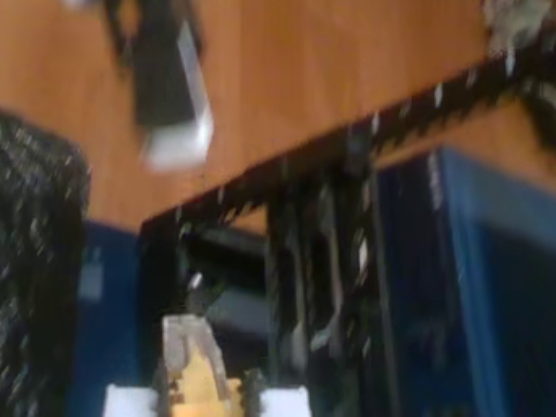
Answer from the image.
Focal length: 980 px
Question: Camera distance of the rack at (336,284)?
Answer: 0.559 m

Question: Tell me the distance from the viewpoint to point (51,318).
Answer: 0.590 m

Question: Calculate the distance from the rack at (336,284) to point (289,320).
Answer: 0.038 m

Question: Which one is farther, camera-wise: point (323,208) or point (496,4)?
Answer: point (496,4)

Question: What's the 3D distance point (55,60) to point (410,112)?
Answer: 1.492 m

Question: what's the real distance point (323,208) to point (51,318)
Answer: 0.177 m

